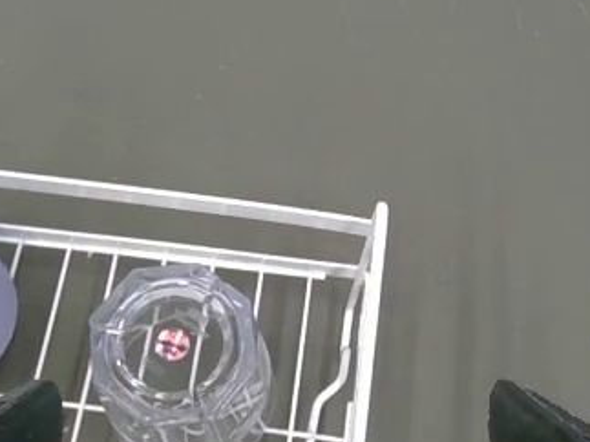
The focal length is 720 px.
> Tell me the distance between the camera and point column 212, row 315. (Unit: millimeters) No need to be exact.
Maybe 281 millimetres.
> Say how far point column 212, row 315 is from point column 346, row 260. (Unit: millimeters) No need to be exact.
Around 169 millimetres.
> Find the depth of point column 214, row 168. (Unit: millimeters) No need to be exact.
Depth: 461 millimetres.
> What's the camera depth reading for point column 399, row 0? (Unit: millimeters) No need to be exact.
The depth is 531 millimetres.
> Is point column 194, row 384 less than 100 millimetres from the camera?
no
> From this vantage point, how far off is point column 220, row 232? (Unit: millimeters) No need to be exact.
I'd estimate 439 millimetres.
